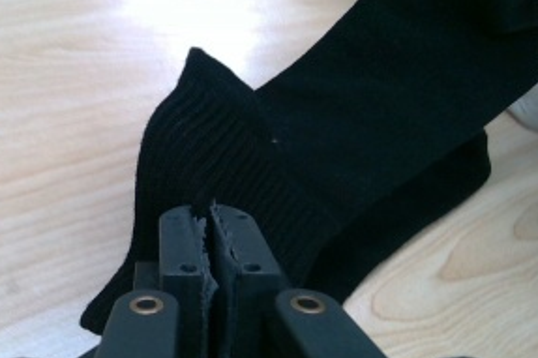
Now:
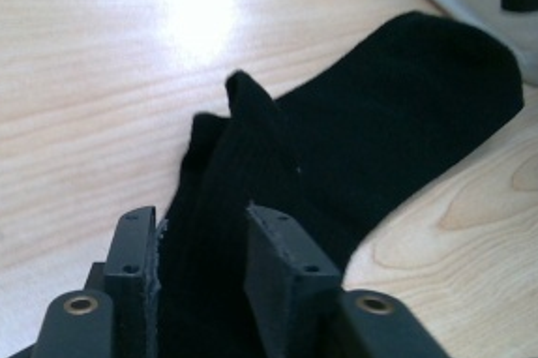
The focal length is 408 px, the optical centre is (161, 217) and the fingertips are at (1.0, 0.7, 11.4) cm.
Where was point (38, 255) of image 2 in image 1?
[50, 307]
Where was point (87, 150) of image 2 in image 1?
[97, 204]
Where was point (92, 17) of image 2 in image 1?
[105, 74]
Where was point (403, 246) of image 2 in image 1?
[403, 297]
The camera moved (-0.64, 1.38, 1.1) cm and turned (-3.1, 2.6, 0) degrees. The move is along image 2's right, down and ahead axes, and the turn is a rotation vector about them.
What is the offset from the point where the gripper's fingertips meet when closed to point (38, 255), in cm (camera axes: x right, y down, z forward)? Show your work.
Match in image 1: (50, 307)
Lens distortion: small
Without the rotation = (50, 307) rotated by (3.1, -2.6, 0) degrees = (31, 285)
Disparity in y = 285 − 255 = 30 px
Pixels from centre = 285 − 217 = 68 px
Depth = (focal length × move down − pixels from centre × move ahead) ÷ disparity = (408 × 1.38 − 68 × 1.1) ÷ 30 = (563.04 − 74.8) ÷ 30 = 488.24 ÷ 30 = 16.3 cm
Right of the camera = (x − centre x) × depth ÷ focal length = (38 − 161) × 16.3 ÷ 408 = -4.9 cm
Down from the camera = (y − centre y) × depth ÷ focal length = (255 − 217) × 16.3 ÷ 408 = 1.5 cm
From the fingertips = (right, down, depth) − fingertips = (-4.9, 1.5, 16.3) − (1.0, 0.7, 11.4) = (-5.9, 0.8, 4.9) cm
If I closed now, would that point be between the fingertips? no
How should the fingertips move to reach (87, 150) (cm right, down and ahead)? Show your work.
Match in image 1: (97, 204)
Lens distortion: small
Without the rotation = (97, 204) rotated by (3.1, -2.6, 0) degrees = (78, 182)
Disparity in y = 182 − 150 = 32 px
Pixels from centre = 182 − 217 = -35 px
Depth = (focal length × move down − pixels from centre × move ahead) ÷ disparity = (408 × 1.38 − (-35) × 1.1) ÷ 32 = (563.04 − (-38.5)) ÷ 32 = 601.54 ÷ 32 = 18.8 cm
Right of the camera = (x − centre x) × depth ÷ focal length = (87 − 161) × 18.8 ÷ 408 = -3.4 cm
Down from the camera = (y − centre y) × depth ÷ focal length = (150 − 217) × 18.8 ÷ 408 = -3.1 cm
From the fingertips = (right, down, depth) − fingertips = (-3.4, -3.1, 18.8) − (1.0, 0.7, 11.4) = (-4.4, -3.8, 7.4) cm
If I closed now, would that point be between the fingertips? no
